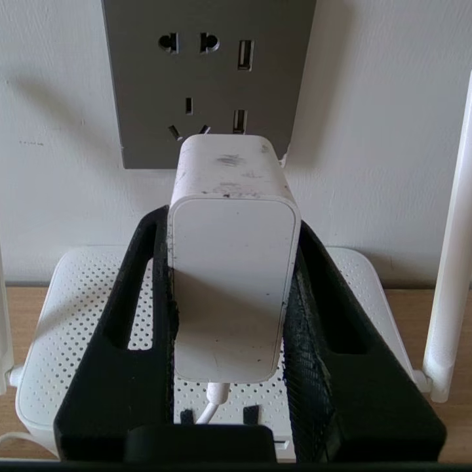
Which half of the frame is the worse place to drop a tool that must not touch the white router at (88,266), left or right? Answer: left
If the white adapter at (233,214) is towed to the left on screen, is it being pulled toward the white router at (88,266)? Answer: yes
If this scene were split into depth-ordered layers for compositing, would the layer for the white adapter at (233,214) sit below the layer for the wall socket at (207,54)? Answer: no
